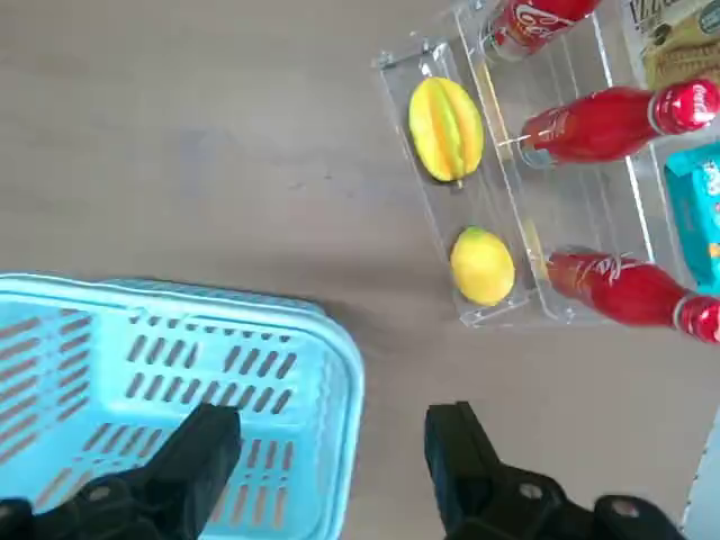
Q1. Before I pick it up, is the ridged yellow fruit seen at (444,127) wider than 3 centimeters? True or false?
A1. true

